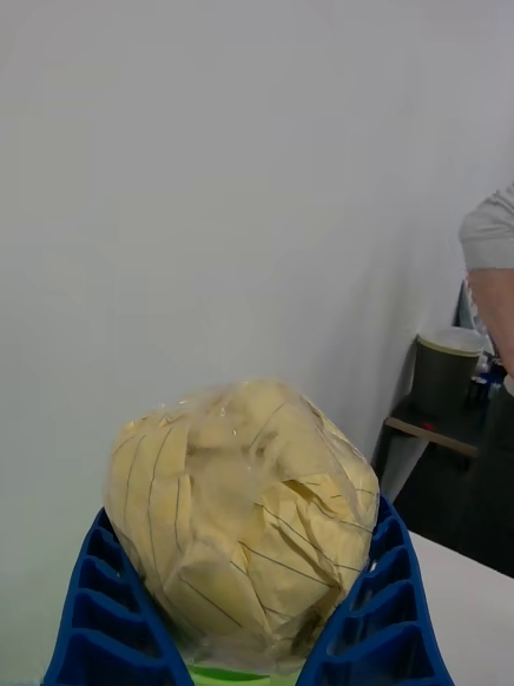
camera-to-pixel (427, 485) distance:
2265 millimeters.
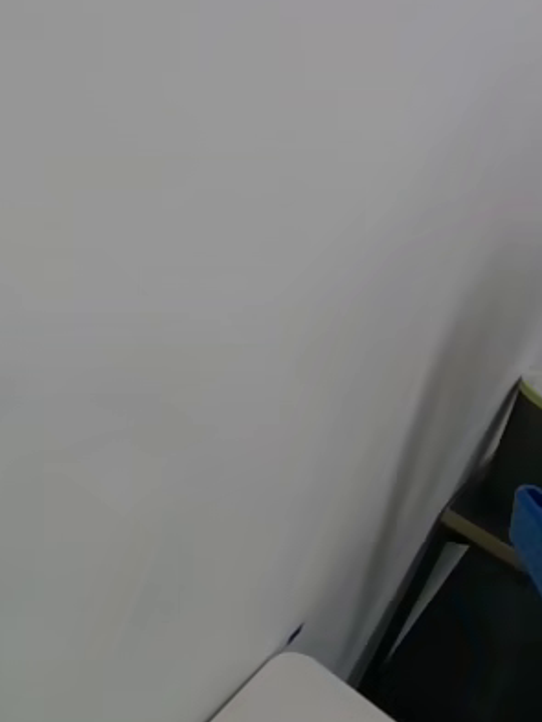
camera-to-pixel (451, 304) distance:
718 millimeters.
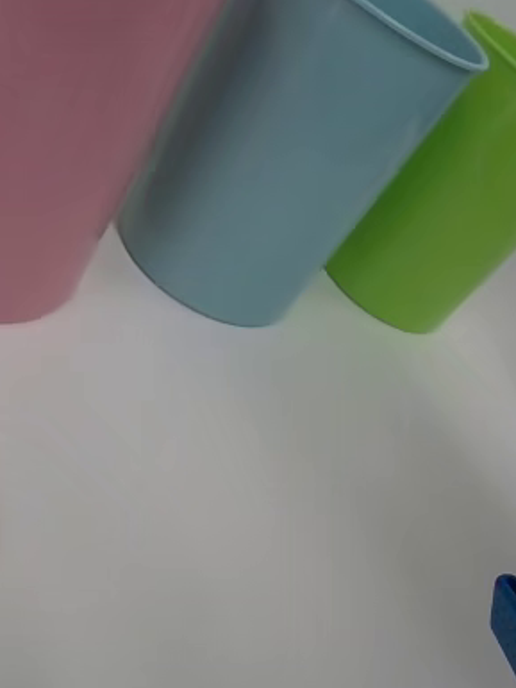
camera-to-pixel (197, 376) distance:
452 millimeters.
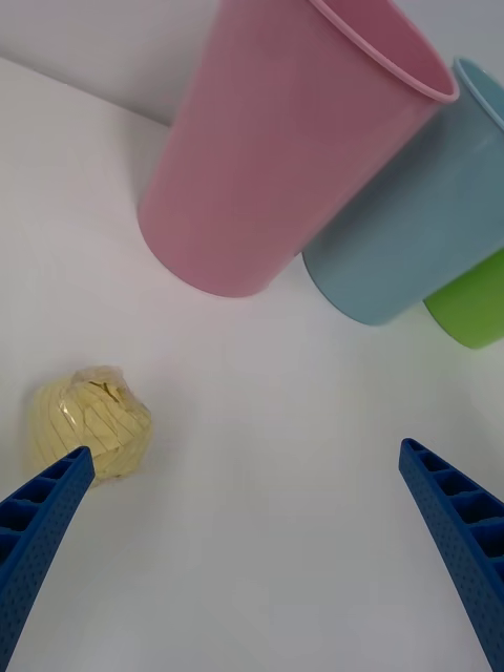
camera-to-pixel (306, 503) distance:
309 millimeters.
